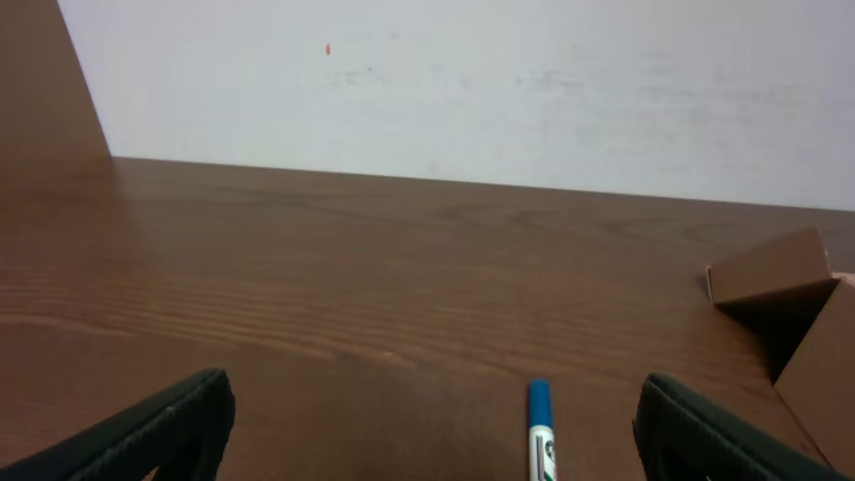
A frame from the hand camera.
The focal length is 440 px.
- Relative to the hand, does the blue marker fall on the left or right?
- right
- how far do I still have to push forward to be even with the blue marker
(in cm)
- approx. 10.9 centimeters
- In the gripper's frame, what's the up/down move from the current aim to the blue marker, in cm?
- 14.8 centimeters down
